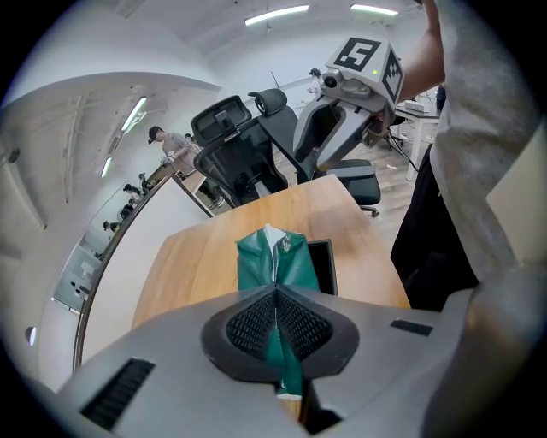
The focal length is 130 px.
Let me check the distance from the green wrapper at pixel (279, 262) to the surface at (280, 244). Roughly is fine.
Just about 2 centimetres.

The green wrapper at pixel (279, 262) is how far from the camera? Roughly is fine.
It's roughly 13 centimetres from the lens.

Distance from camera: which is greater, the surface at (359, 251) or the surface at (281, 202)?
Farther: the surface at (281, 202)

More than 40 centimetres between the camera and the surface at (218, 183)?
Yes.

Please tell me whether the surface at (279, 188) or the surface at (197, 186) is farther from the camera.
The surface at (197, 186) lies farther out.

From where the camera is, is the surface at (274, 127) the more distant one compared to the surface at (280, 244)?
Yes.

